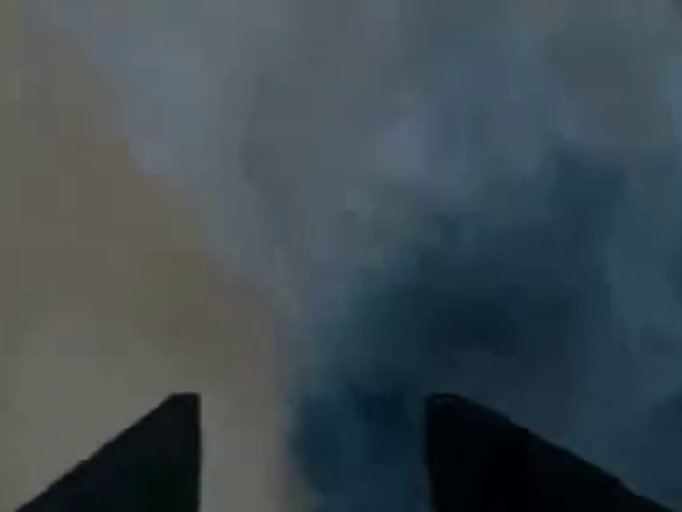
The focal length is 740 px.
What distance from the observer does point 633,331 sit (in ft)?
0.692

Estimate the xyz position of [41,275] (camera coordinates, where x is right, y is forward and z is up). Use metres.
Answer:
(-0.085, 0.200, -0.005)

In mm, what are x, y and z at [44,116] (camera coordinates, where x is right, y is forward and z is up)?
(-83, 198, 39)

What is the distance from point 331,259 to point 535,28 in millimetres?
82

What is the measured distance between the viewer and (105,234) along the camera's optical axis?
201mm

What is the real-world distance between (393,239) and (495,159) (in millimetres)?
34

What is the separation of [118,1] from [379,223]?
94 mm

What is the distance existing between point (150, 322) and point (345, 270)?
0.186ft

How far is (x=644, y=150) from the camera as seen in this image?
0.211 m

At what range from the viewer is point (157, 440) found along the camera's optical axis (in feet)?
0.265

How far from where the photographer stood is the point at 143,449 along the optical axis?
7.8 cm

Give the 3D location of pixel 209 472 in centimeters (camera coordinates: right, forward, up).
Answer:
(-3.8, 20.7, -6.3)

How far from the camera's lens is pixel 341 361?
0.207 metres

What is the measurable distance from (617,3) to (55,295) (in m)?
0.172

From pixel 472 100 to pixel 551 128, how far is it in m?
0.022

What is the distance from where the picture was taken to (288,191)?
0.672 ft

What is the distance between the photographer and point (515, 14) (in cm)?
20.7

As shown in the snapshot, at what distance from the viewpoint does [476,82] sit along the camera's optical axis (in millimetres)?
207
